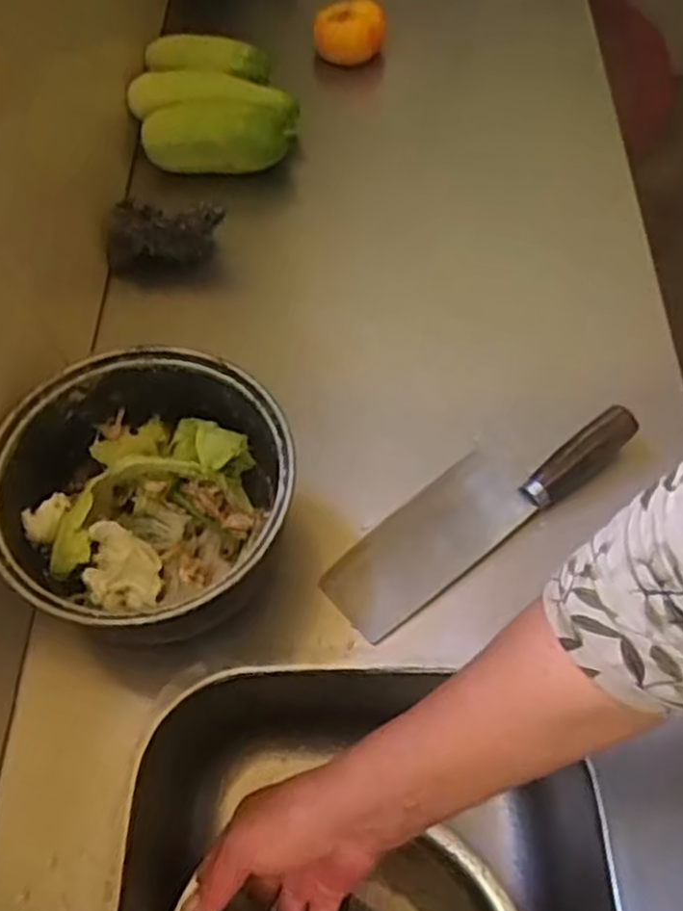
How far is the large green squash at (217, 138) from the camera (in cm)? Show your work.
Endpoints: (139, 136), (296, 139)
Physical size ~ 15.7 cm
Size in pixels = sqrt((296 - 139)**2 + (139 - 136)**2) = 157 px
Focal length ~ 770 px
Distance from the camera = focal length * physical size / size in pixels = 770 * 15.7 / 157 = 77.0 cm
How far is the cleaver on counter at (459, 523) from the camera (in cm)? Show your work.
Endpoints: (344, 616), (616, 404)
Physical size ~ 26.3 cm
Size in pixels = sqrt((616 - 344)**2 + (616 - 404)**2) = 345 px
Distance from the camera = focal length * physical size / size in pixels = 770 * 26.3 / 345 = 58.7 cm
